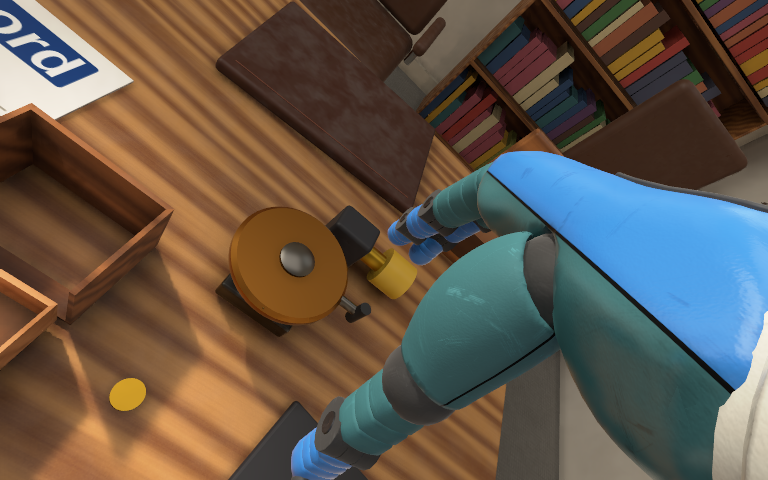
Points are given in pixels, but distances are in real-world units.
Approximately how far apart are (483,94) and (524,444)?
2.053 metres

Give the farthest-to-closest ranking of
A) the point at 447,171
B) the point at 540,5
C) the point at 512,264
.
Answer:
the point at 540,5, the point at 447,171, the point at 512,264

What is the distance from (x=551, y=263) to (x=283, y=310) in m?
0.477

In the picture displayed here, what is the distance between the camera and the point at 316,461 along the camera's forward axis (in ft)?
0.398

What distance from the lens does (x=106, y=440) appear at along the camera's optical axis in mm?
427

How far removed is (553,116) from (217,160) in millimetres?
2219

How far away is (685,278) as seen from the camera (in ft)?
0.181

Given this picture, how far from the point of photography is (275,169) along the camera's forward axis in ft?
2.411

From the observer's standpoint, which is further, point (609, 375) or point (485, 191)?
point (485, 191)

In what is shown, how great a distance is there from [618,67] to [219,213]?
227.7 centimetres

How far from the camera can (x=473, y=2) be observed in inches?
95.77

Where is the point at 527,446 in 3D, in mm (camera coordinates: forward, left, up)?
(1943, -722, -1039)

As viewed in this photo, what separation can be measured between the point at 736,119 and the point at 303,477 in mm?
2941

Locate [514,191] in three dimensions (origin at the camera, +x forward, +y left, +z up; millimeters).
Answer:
(105, -36, 13)

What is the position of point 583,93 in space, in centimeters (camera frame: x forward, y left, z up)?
(231.4, -119.5, 87.8)

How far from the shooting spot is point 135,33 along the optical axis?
67.4 centimetres

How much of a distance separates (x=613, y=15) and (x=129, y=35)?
2.171 metres

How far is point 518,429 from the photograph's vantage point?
1956mm

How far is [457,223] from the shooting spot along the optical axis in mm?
162

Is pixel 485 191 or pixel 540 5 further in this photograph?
pixel 540 5

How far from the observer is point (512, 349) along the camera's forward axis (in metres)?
0.083

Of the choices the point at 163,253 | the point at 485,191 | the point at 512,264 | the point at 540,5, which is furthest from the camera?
the point at 540,5
